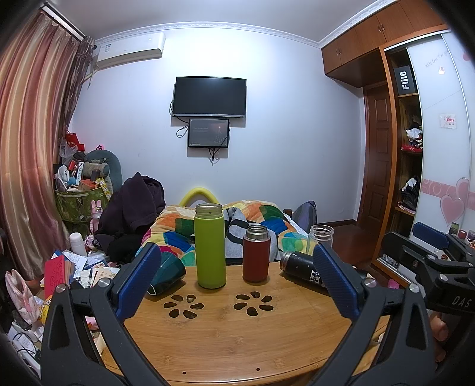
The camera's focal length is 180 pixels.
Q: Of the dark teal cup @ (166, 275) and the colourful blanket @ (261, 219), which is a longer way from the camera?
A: The colourful blanket
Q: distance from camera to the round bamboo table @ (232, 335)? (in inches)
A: 8.9 inches
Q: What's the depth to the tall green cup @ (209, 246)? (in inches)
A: 13.6 inches
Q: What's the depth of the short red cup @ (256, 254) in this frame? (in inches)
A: 14.6 inches
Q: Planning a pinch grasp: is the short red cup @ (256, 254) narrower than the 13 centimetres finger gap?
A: Yes
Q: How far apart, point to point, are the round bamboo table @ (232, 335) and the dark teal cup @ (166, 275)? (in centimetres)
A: 17.6 centimetres
